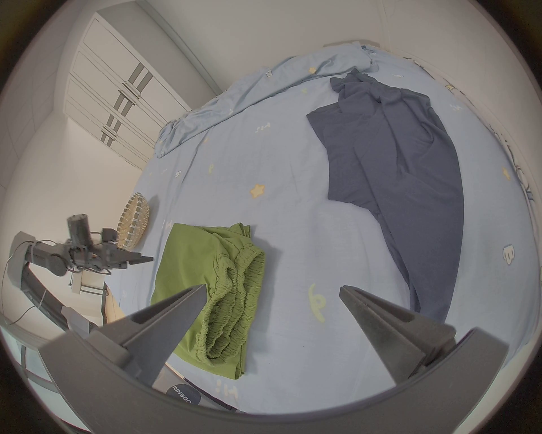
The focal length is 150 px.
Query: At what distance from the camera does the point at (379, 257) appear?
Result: It's roughly 16.4cm from the lens.
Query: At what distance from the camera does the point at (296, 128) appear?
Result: It's roughly 34.0cm from the lens.
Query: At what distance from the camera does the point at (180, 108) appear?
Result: It's roughly 98.9cm from the lens.
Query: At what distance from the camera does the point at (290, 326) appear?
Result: It's roughly 17.5cm from the lens.
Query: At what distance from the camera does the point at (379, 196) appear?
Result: It's roughly 18.1cm from the lens.
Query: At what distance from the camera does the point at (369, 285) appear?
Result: It's roughly 15.7cm from the lens.
